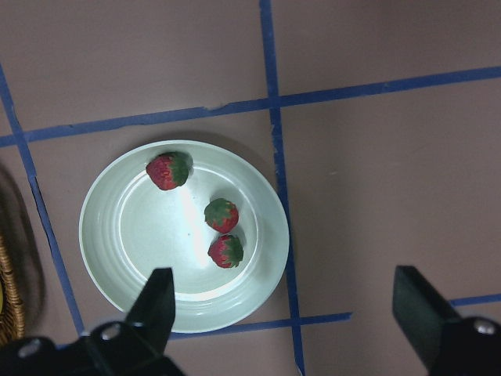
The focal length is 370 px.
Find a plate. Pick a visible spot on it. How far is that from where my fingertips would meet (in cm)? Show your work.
Where the fingertips would meet: at (283, 275), depth ≈ 15.9 cm
Plate: at (141, 234), depth ≈ 36.1 cm
Forward = object depth − fingertip depth = 36.1 − 15.9 = 20.2 cm
Right of the fingertips ≈ -12.5 cm
Down from the fingertips ≈ 0.9 cm
Distance = √(forward² + right² + down²) = √(20.2² + (-12.5)² + 0.9²) = 23.8 cm
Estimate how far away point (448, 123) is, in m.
0.333
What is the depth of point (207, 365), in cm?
41.8
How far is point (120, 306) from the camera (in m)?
0.367
